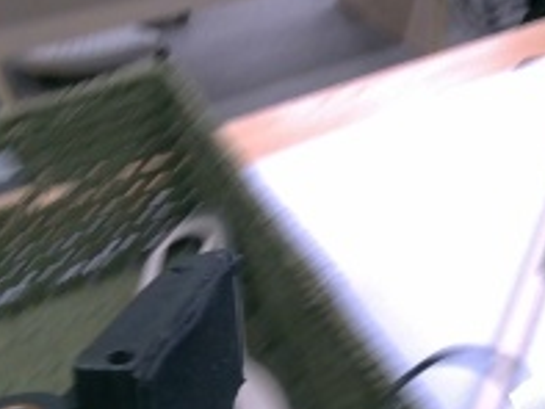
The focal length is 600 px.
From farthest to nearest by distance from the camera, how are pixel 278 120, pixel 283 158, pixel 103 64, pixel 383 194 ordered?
pixel 103 64, pixel 278 120, pixel 283 158, pixel 383 194

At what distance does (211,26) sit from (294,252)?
2.068 metres

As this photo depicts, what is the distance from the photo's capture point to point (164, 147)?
0.365 m

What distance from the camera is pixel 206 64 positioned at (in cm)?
196.4

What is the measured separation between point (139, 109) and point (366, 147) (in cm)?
18.9

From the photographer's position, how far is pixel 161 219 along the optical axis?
0.389 metres

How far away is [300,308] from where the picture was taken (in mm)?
237

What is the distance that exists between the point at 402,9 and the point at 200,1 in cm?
70.0

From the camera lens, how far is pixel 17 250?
14.11 inches

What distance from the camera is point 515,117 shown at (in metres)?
0.477

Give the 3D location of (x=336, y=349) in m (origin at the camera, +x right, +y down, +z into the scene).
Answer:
(0.023, 0.052, 0.212)

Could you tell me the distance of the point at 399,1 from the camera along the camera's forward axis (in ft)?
6.159

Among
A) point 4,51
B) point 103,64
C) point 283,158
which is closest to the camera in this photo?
point 283,158

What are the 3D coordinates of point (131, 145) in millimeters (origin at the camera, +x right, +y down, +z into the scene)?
(-76, -32, 355)

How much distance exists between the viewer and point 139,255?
0.395 meters

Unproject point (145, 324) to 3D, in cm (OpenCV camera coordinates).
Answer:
(-1.6, 1.5, 7.9)

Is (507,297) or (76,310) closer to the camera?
(507,297)

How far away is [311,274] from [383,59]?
1.759 m

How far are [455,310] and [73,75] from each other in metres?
1.803

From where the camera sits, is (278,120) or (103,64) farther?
(103,64)

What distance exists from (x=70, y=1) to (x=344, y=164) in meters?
1.116

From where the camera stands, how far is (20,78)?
1.951 m

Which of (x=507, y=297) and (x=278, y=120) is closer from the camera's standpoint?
(x=507, y=297)
